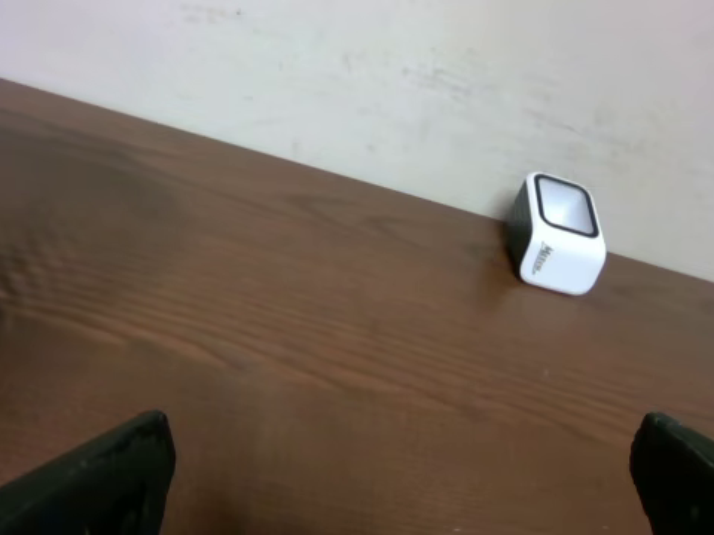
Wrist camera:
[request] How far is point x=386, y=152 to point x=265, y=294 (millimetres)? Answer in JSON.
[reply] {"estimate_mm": 285}
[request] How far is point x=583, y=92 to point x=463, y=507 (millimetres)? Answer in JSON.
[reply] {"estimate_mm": 475}
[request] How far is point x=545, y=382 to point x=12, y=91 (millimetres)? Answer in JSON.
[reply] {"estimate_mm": 629}
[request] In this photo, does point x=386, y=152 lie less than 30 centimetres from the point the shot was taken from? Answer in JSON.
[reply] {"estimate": false}
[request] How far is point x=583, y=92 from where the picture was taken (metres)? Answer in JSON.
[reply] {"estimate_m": 0.536}
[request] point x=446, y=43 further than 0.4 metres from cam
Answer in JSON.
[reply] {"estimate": true}
